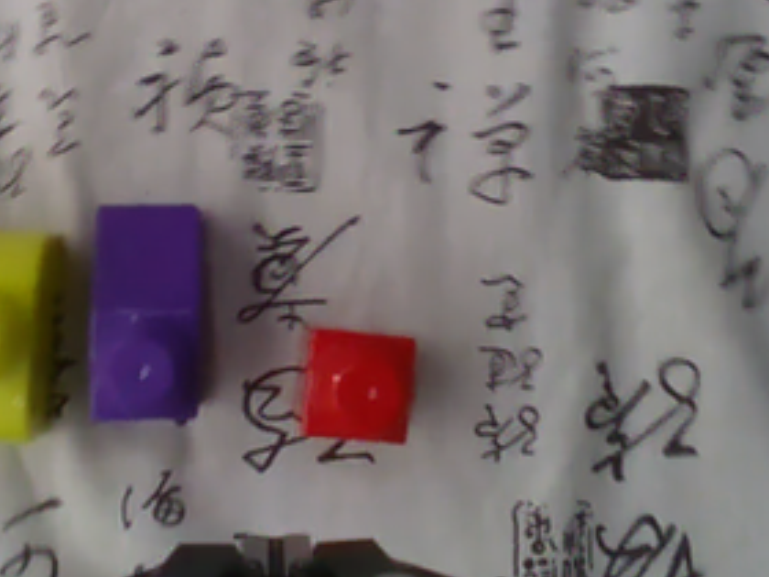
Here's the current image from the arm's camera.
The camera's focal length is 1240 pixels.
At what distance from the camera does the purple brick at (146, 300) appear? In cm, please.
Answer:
35.4
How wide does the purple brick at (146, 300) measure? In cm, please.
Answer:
3.1
